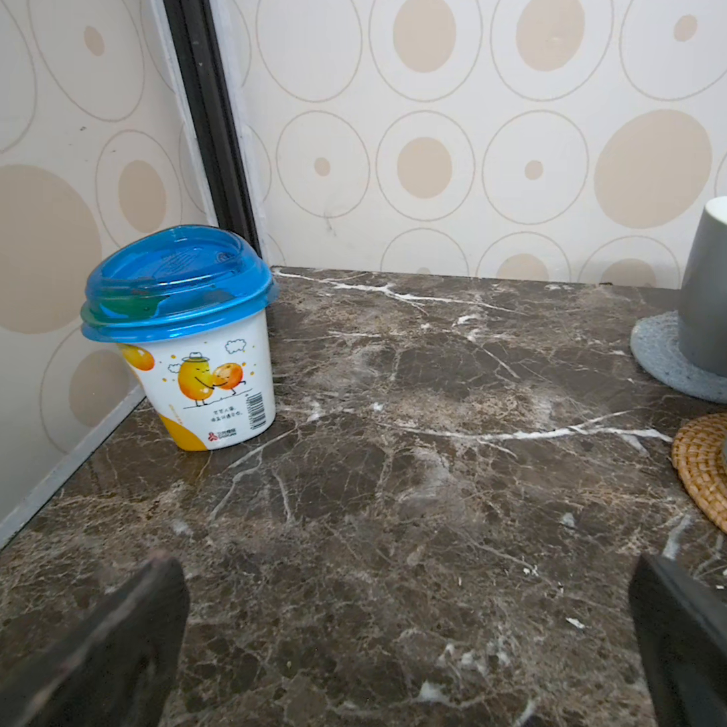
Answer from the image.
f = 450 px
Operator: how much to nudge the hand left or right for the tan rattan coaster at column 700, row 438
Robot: right: 18.1 cm
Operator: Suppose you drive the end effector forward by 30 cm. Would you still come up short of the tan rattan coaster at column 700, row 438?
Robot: no
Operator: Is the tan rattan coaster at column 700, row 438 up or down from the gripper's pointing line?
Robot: down
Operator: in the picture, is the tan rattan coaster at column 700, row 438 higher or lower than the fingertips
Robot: higher
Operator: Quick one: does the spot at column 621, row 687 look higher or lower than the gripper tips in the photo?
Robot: lower
